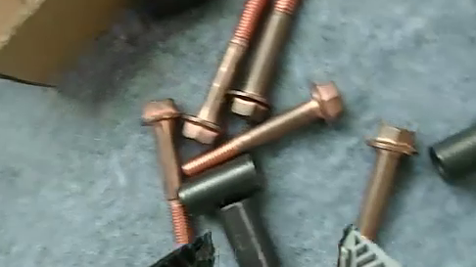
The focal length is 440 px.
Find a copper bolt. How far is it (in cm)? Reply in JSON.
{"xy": [325, 105], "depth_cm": 17.7}
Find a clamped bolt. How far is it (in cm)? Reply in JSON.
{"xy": [162, 114], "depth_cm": 19.4}
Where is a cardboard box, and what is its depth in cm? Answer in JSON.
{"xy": [24, 17], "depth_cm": 16.9}
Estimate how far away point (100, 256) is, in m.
0.217
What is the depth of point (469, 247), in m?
0.180
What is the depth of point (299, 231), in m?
0.195
